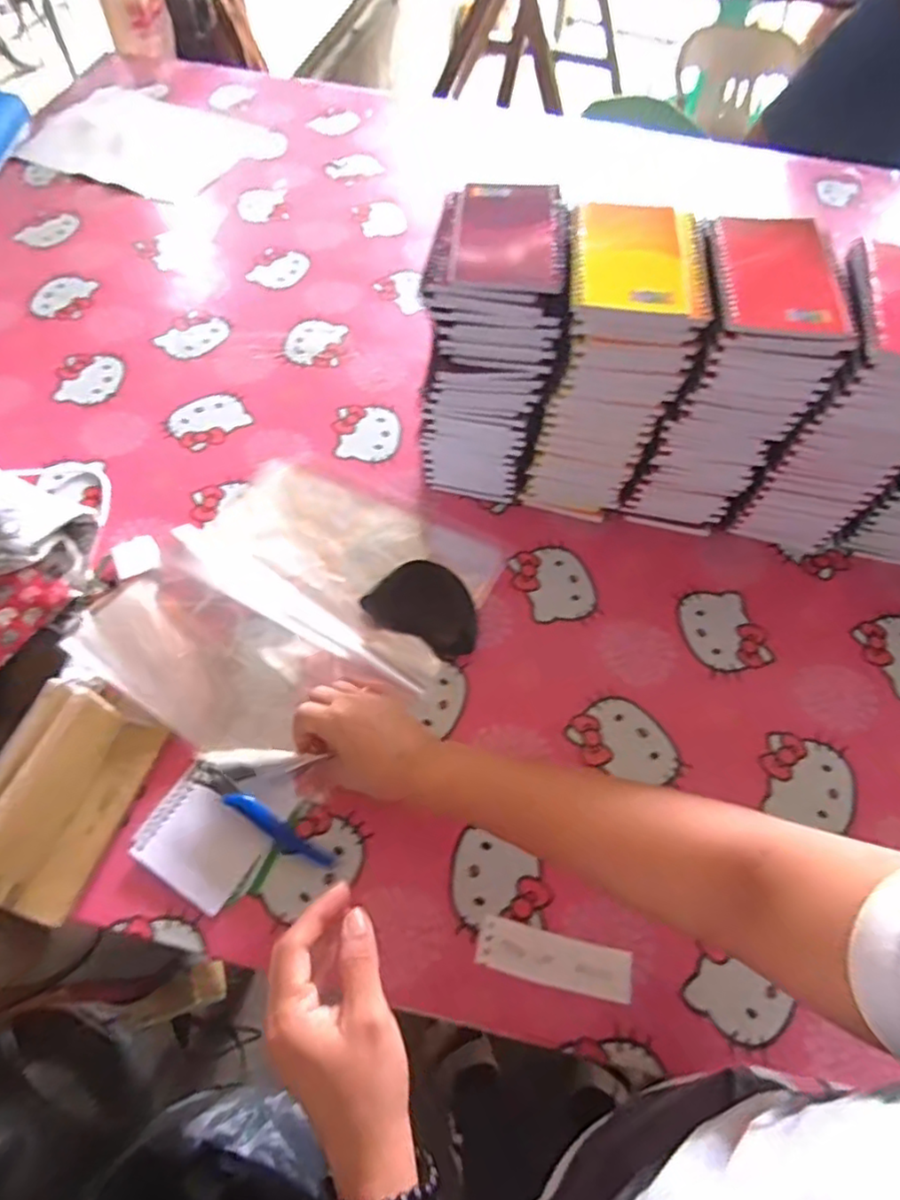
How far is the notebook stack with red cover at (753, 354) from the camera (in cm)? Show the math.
Edge pixels: (799, 218), (704, 530)
Actual size ≈ 28.8 cm
Apparent size = √((799 − 704)² + (530 − 218)²) = 326 px
Focal length ≈ 630 px
Distance = focal length × actual size ÷ apparent size = 630 × 28.8 ÷ 326 = 55.7 cm
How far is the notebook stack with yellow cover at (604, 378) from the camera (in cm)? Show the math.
Edge pixels: (652, 206), (596, 516)
Actual size ≈ 28.1 cm
Apparent size = √((652 − 596)² + (516 − 206)²) = 315 px
Distance = focal length × actual size ÷ apparent size = 630 × 28.1 ÷ 315 = 56.2 cm
